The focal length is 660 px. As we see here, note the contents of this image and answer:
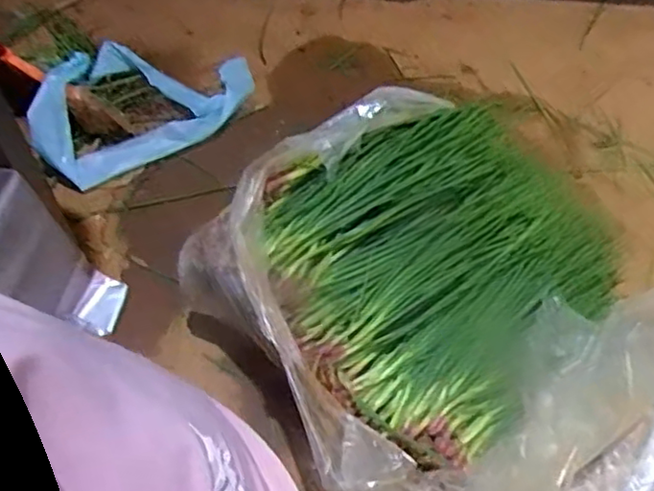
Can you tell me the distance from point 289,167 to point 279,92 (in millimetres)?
518

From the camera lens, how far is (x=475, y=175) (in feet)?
3.171

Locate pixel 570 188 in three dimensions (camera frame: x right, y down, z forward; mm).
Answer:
(386, -91, 1051)

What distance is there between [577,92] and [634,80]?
0.119 m

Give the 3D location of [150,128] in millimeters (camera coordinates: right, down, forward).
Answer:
(-351, -233, 1311)

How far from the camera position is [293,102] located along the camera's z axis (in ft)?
4.698

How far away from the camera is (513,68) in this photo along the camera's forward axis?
144.9cm

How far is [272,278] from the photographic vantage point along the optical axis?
912 mm

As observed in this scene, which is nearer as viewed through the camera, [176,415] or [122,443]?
[122,443]

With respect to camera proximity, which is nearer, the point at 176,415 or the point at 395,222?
the point at 176,415

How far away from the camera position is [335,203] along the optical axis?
92.3 centimetres

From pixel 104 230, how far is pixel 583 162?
0.890 meters

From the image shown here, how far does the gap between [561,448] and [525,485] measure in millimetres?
82

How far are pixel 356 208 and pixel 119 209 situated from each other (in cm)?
52.1

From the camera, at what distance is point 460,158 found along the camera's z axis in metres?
0.966

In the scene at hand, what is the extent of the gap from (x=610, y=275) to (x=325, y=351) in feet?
1.714

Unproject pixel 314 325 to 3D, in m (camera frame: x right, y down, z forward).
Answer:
(-0.017, 0.105, 0.868)

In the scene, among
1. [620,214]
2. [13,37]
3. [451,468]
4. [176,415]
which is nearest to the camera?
[176,415]

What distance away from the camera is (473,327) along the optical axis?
0.923 m

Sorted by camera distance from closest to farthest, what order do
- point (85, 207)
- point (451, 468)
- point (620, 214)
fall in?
point (451, 468)
point (620, 214)
point (85, 207)

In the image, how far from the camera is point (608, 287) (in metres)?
1.061

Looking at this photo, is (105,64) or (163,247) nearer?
(163,247)

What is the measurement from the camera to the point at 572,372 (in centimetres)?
94.7
